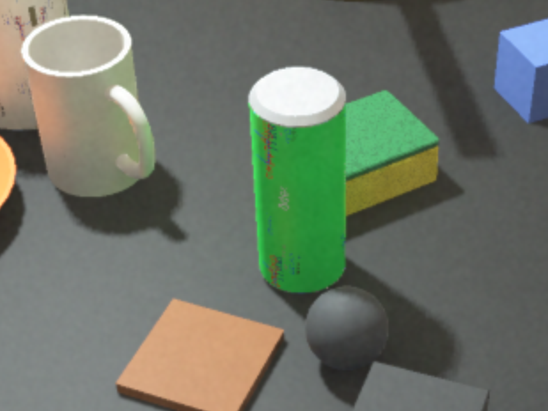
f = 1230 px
### What's the depth to pixel (355, 25)? I need it in mm. Return JSON.
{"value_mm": 974}

### Give me the depth of the can @ (300, 178). I need it in mm. Return JSON.
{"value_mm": 685}

### Distance of the mug @ (87, 105) from the lens? I need it in mm. Return JSON.
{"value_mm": 779}

### Find which of pixel (348, 48) and pixel (247, 264) lies farther from the camera. Return JSON.
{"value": "pixel (348, 48)"}

### Can you tell how far pixel (282, 330) is from the camera? I need it in mm. Return JSON.
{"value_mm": 717}

### Could you estimate how far pixel (437, 351) is from the camera? I need it in mm. Return JSON.
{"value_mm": 710}

### How far is pixel (281, 144) from me, looking through this camera? I need it in mm. Return JSON.
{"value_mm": 672}

### Checking: how far is pixel (133, 326) from my camera right now? I need it in mm. Return JSON.
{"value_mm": 734}

